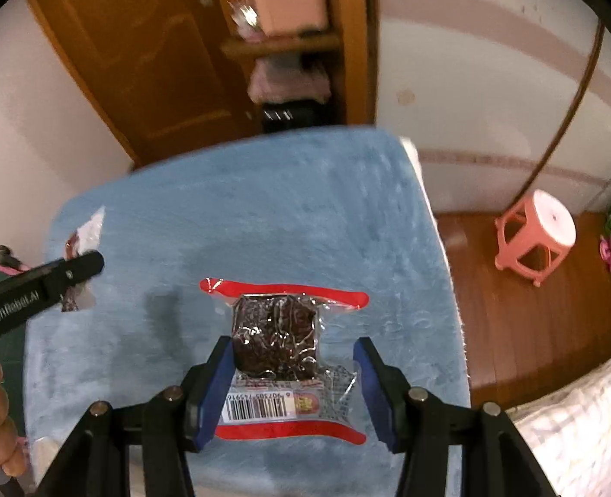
depth check: the surface at column 382, row 348 beyond the surface at column 190, row 115? Write 1 for yes and 0 for no. 0
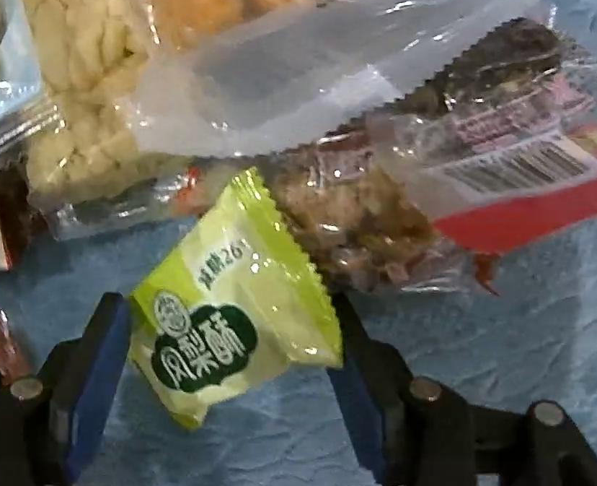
depth check: the surface at column 513, row 211 beyond the surface at column 187, row 397? Write 1 for yes and 0 for no. 0
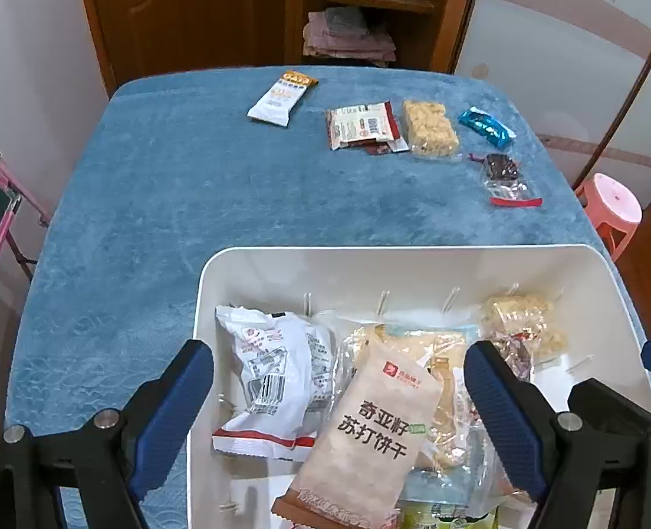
depth check: the surface at column 133, row 189 beyond the surface at column 434, row 445? Write 1 for yes and 0 for no. 1
